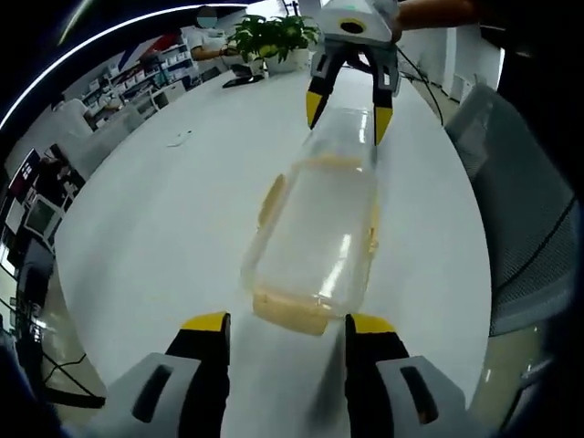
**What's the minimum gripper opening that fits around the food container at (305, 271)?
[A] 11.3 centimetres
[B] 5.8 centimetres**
[A] 11.3 centimetres

